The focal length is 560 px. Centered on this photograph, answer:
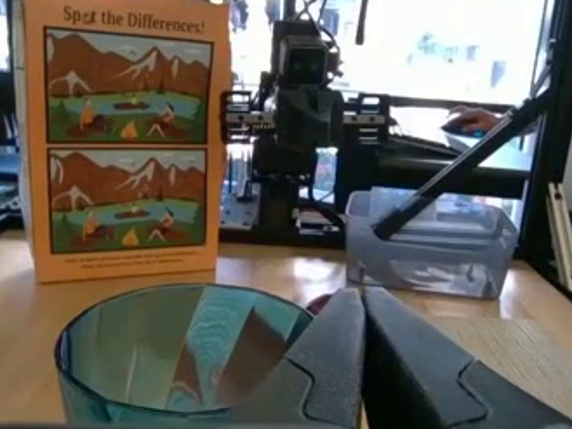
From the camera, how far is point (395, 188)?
112.9cm

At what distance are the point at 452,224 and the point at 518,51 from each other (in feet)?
10.871

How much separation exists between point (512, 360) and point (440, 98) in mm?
3380

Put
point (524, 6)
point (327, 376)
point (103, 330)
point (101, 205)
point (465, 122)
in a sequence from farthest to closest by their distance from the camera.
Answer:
point (524, 6) → point (465, 122) → point (101, 205) → point (103, 330) → point (327, 376)

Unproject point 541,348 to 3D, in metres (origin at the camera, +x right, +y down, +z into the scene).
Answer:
(0.246, 0.129, 0.532)

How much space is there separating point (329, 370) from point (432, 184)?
0.718 metres

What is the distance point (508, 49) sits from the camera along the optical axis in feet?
11.776

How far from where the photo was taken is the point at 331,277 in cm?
68.2

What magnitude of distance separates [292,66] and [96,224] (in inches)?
10.71

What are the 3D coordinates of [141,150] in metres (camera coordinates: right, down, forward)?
(-0.155, -0.069, 0.612)

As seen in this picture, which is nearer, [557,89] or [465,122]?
[557,89]

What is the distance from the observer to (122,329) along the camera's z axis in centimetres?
21.4

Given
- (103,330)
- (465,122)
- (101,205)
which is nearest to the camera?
(103,330)

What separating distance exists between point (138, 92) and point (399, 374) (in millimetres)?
567

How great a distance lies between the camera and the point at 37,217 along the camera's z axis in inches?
23.19

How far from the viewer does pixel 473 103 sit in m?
3.668

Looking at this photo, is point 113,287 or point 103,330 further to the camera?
point 113,287

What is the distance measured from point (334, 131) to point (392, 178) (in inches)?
22.09

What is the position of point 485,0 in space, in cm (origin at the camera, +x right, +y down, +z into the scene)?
(127.3, -136.0, 351.6)

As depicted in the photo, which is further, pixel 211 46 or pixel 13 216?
pixel 13 216

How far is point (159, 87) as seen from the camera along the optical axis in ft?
1.971

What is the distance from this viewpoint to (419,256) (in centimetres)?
63.9

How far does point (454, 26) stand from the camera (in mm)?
3555
